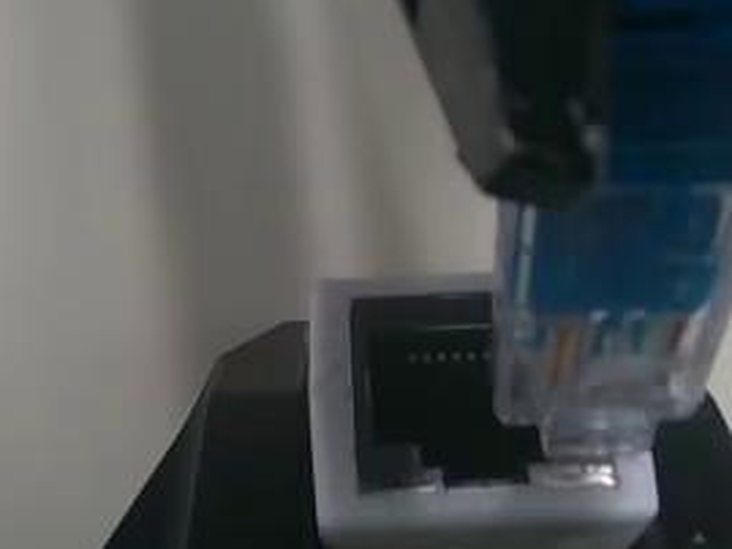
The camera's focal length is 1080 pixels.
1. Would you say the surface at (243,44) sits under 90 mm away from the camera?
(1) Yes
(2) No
(2)
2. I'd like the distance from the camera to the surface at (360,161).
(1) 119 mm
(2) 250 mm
(1)
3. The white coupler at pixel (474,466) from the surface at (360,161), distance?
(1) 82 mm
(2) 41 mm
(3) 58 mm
(3)
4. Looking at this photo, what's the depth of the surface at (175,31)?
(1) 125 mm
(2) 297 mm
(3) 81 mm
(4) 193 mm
(1)
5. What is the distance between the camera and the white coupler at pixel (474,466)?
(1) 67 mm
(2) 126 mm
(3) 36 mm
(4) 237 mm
(1)
